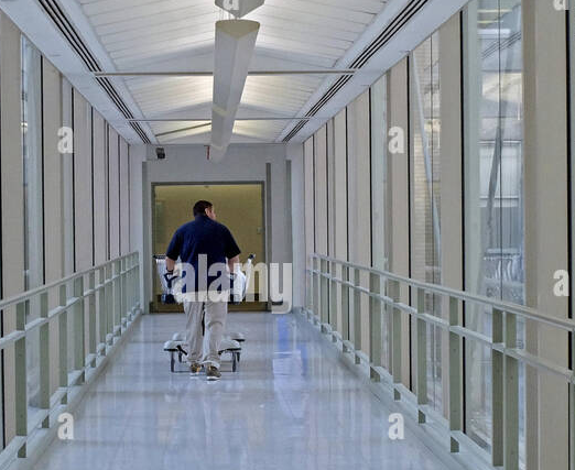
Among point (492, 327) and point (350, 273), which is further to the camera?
point (350, 273)

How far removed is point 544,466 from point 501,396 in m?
0.35

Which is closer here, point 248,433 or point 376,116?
point 248,433

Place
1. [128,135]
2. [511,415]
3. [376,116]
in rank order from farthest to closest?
[128,135] > [376,116] > [511,415]

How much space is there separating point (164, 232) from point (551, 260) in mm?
17622

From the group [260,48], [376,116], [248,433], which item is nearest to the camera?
[248,433]

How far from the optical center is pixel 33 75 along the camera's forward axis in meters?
9.67

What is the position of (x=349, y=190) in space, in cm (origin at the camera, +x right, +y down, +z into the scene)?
(61, -43, 1412)

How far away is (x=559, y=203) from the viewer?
235 inches

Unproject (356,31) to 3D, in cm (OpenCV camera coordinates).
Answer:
(42, -126, 892)

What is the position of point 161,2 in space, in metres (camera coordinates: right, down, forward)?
(-0.72, -1.31, 8.12)

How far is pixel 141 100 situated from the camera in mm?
13661

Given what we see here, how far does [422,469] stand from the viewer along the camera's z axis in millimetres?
6904

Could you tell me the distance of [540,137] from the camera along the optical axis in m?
5.97

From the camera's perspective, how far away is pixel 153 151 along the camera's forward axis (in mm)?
20908

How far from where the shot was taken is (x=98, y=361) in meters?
11.9

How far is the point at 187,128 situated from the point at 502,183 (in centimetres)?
1032

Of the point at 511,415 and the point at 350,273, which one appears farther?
the point at 350,273

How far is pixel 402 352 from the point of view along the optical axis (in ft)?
31.0

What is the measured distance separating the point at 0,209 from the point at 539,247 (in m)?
3.19

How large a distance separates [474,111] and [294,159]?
516 inches

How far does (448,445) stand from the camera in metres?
7.19

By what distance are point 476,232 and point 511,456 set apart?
2423mm
